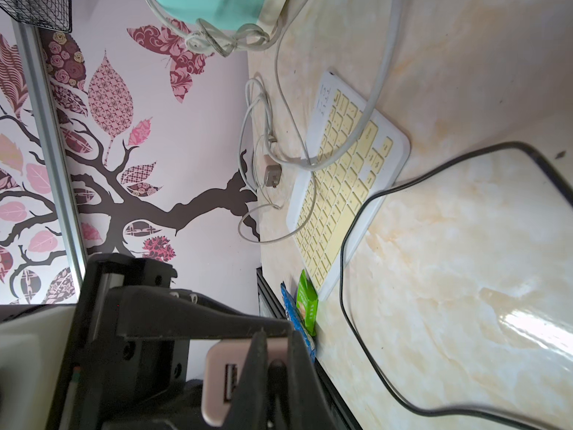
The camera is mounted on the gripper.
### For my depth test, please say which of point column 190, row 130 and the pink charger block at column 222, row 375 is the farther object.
Point column 190, row 130

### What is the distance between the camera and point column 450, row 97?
Approx. 165 millimeters

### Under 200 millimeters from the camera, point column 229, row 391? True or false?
True

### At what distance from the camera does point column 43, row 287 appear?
Approx. 556 millimeters

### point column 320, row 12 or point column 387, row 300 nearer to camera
Point column 387, row 300

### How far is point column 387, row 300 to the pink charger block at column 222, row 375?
Approx. 189 millimeters

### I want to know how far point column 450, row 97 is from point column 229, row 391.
Approx. 198 millimeters

